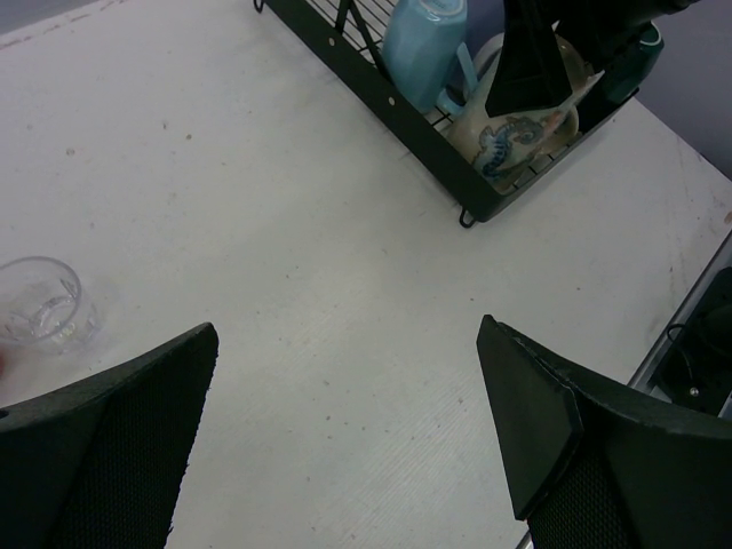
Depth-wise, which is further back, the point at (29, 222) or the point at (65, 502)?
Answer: point at (29, 222)
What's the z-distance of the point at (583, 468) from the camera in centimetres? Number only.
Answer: 8.5
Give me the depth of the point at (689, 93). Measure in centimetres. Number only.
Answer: 62.6
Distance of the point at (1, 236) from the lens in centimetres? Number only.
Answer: 37.9
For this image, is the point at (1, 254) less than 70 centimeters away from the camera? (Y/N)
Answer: Y
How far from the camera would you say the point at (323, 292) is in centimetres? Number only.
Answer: 42.2
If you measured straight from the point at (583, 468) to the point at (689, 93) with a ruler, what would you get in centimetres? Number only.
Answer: 74.1
